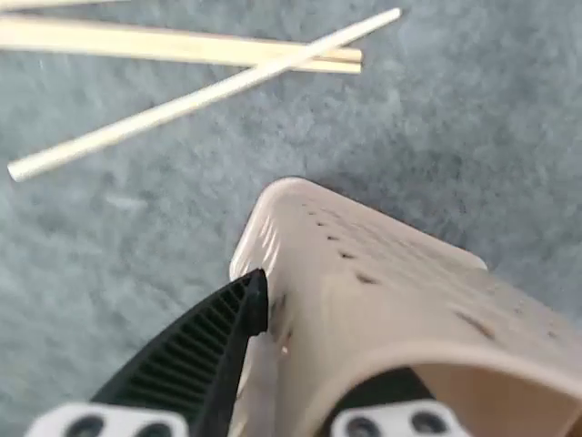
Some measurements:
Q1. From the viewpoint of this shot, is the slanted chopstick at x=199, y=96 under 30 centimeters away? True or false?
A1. true

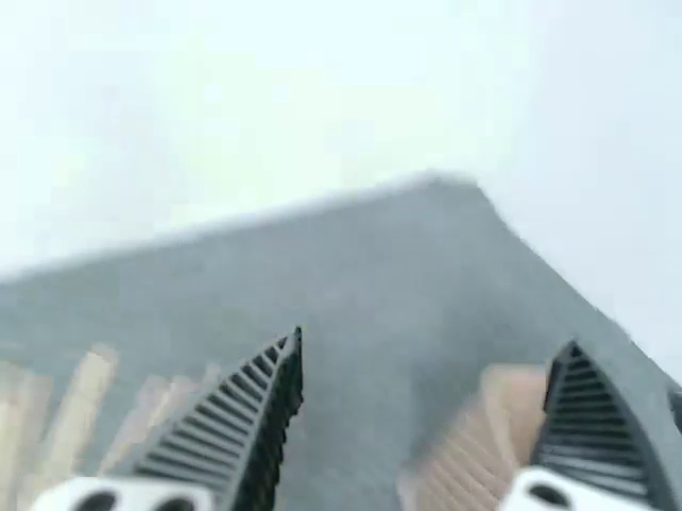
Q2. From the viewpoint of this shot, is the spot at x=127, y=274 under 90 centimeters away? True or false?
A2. true

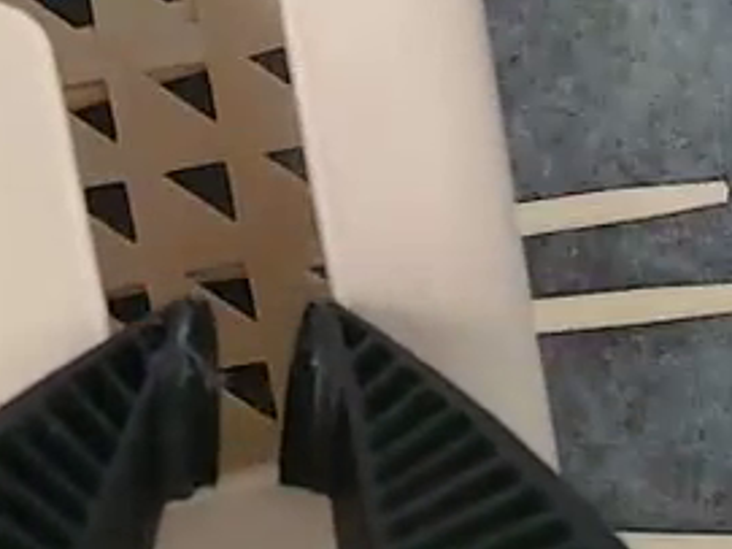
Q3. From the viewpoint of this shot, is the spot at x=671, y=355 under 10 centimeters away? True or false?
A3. false

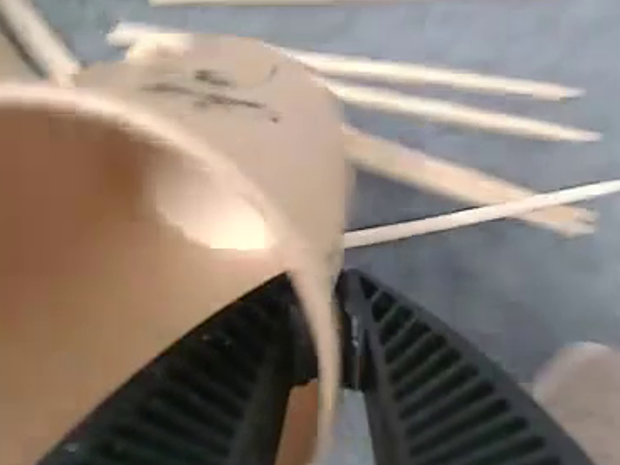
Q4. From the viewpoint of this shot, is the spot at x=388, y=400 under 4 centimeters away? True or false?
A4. false

